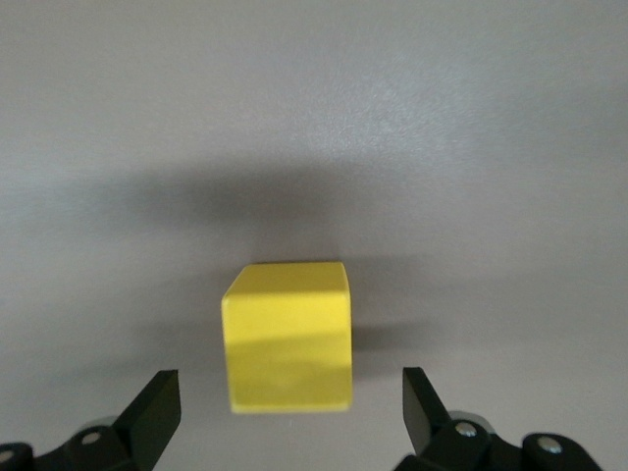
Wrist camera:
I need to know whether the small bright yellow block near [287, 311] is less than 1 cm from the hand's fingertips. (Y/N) N
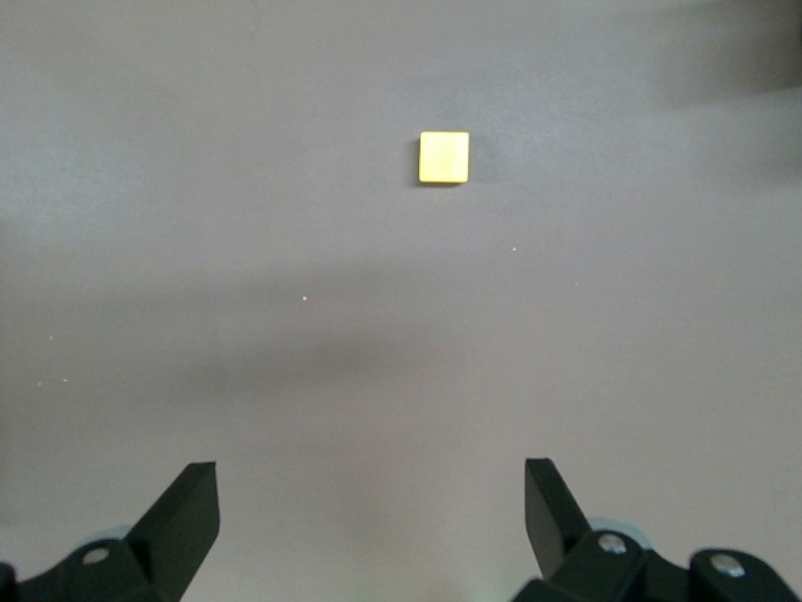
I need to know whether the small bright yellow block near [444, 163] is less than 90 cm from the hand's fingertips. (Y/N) Y
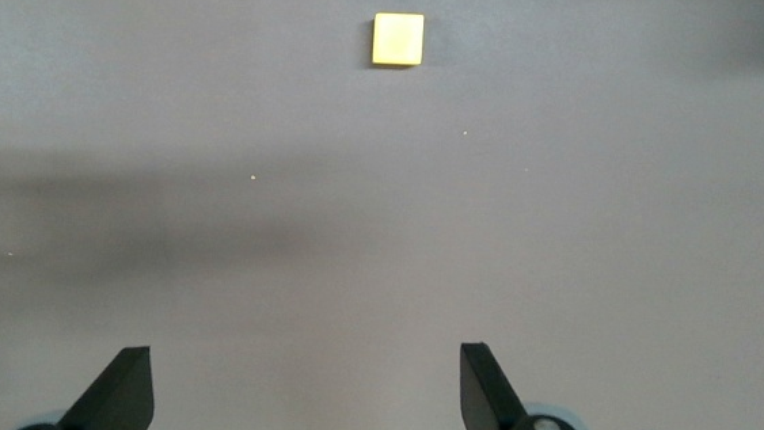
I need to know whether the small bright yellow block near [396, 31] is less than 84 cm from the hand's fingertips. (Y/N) Y
